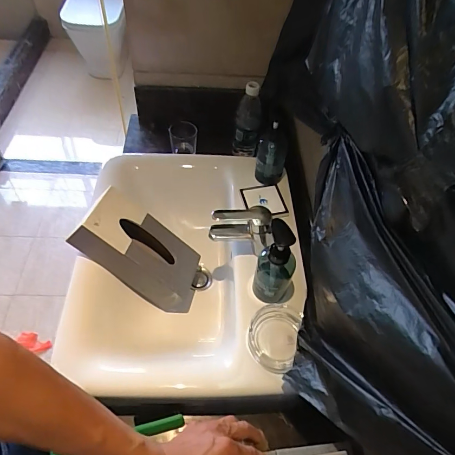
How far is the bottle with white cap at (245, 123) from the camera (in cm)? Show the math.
Opposite edges: (252, 81), (244, 156)
Real size ≈ 19.6 cm
Size in pixels = √((252 - 244)² + (156 - 81)²) = 75 px
Focal length ≈ 360 px
Depth = focal length · real size / size in pixels = 360 · 19.6 / 75 = 94.1 cm
